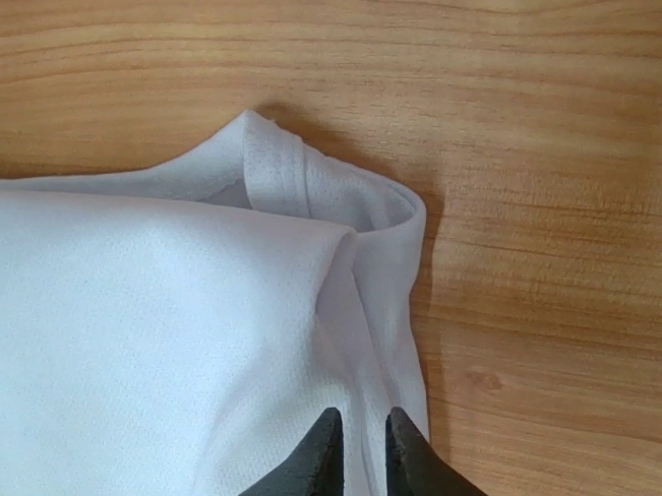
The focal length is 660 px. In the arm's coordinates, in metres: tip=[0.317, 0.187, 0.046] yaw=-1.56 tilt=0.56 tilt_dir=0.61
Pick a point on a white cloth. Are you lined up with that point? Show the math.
White cloth: pixel (63, 358)
Where the gripper would land: (395, 377)
Error right in the image ≈ -0.097 m
Error up in the image ≈ -0.004 m
Image right, in the arm's axes = (cos(yaw), sin(yaw)) = (cos(-1.56), sin(-1.56)) = (0.011, -1.000)
Image up, in the arm's axes = (-sin(yaw), cos(yaw)) = (1.000, 0.011)
Move = error right * image right + error up * image up = -0.097 * (0.011, -1.000) + (-0.004) * (1.000, 0.011) = (-0.005, 0.097) m
Target = tip + move = (0.317, 0.187) + (-0.005, 0.097) = (0.312, 0.284) m
Length of the move = sqrt((-0.005)^2 + 0.097^2) = 0.097 m
Lined up (within 0.02 m)? 0.097 >= 0.02, so no
